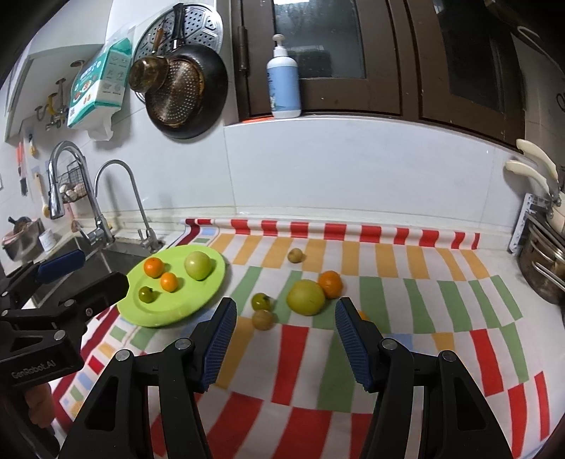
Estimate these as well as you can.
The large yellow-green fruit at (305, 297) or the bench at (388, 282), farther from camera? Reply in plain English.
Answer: The bench, I'd say.
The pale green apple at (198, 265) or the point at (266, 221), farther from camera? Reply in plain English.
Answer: The point at (266, 221), I'd say.
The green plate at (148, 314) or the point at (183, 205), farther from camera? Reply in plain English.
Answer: The point at (183, 205), I'd say.
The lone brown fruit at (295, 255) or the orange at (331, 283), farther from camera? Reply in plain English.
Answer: The lone brown fruit, I'd say.
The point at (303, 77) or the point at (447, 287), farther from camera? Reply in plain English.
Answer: The point at (303, 77), I'd say.
